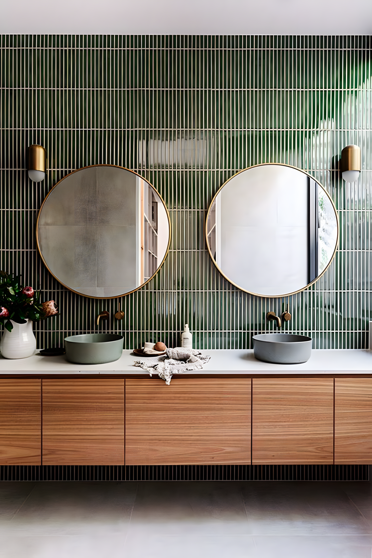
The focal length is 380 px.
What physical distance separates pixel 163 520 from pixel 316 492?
96 cm

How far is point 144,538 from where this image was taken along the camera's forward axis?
6.36ft

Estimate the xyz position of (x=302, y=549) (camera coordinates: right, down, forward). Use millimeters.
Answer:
(568, 1323, 1867)

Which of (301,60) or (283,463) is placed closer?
(283,463)

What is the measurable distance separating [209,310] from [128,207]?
0.85 meters

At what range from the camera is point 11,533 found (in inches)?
77.8

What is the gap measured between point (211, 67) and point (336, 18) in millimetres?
801

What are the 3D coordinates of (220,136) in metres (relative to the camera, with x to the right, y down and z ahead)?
(0.23, -0.93, 2.50)

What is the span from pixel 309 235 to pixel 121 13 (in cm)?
177

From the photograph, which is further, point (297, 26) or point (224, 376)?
point (297, 26)

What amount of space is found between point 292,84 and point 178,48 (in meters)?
0.78

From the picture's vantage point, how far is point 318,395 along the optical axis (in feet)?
6.59

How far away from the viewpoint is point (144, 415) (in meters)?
2.01

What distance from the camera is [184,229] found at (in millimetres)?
2494

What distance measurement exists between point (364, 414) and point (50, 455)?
166 cm

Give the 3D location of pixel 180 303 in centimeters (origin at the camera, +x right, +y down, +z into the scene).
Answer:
(-3, 16, 250)

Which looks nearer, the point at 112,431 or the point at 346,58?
the point at 112,431

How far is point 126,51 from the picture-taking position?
248 cm

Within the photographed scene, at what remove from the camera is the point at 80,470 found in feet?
8.14

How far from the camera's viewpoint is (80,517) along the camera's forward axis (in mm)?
2107

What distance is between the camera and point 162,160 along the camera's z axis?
98.1 inches
